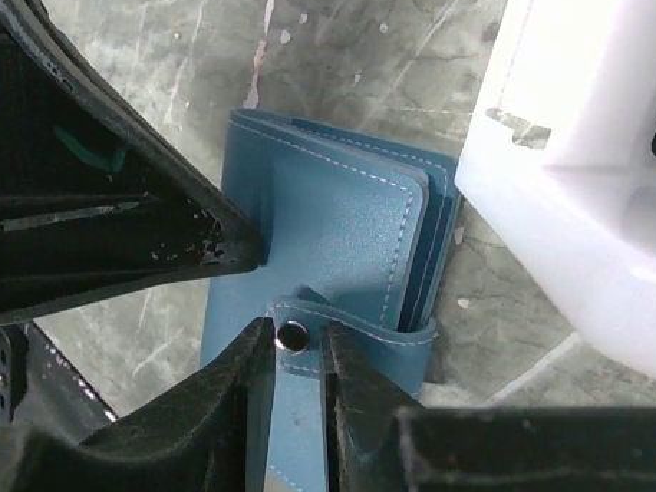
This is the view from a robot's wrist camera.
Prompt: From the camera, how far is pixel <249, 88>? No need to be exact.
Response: 0.19 m.

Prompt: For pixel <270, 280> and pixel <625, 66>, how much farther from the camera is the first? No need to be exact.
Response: 0.09 m.

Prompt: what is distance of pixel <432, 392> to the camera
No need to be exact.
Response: 0.16 m.

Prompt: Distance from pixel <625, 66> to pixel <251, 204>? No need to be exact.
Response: 0.11 m.

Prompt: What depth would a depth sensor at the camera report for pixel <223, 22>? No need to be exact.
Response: 0.19 m.

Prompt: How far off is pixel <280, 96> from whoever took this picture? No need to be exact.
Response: 0.18 m.

